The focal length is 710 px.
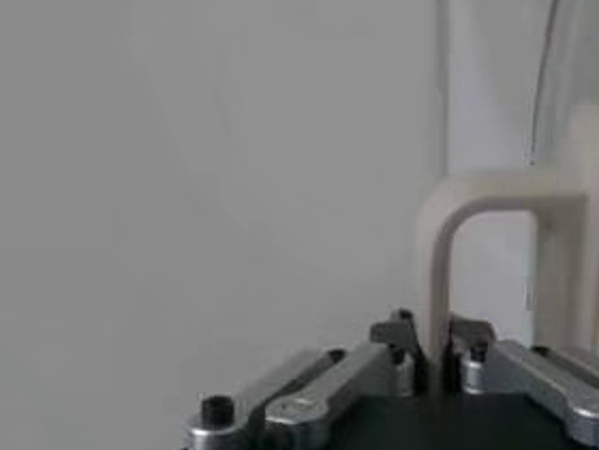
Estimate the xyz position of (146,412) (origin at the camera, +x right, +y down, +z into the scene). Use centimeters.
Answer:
(-12.6, 15.6, 62.7)

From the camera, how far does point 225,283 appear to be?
0.590 m

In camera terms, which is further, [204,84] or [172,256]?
[172,256]

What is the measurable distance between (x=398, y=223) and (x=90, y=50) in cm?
26.9

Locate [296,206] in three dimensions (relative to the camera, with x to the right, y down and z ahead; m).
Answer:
(-0.001, -0.015, 0.569)

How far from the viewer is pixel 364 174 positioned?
1.841ft

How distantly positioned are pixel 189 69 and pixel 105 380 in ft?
0.877

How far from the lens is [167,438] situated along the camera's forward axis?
63.7 centimetres

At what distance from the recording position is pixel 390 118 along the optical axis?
21.50 inches

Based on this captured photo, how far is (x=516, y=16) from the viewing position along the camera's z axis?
36.7cm

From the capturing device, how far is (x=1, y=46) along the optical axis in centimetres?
51.9

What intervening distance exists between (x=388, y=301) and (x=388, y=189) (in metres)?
0.099

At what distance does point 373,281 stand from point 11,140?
0.298 m

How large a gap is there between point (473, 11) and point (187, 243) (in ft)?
0.936

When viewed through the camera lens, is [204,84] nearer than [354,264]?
Yes

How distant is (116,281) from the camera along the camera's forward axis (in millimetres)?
585

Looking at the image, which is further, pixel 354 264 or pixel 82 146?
pixel 354 264

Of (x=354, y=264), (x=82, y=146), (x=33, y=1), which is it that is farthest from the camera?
(x=354, y=264)

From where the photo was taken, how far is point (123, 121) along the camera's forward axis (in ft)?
1.774

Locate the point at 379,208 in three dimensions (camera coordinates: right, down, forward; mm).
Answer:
(66, -13, 572)

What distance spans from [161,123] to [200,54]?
60 millimetres

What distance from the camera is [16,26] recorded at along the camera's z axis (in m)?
0.514

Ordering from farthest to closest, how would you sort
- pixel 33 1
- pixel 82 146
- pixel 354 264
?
1. pixel 354 264
2. pixel 82 146
3. pixel 33 1
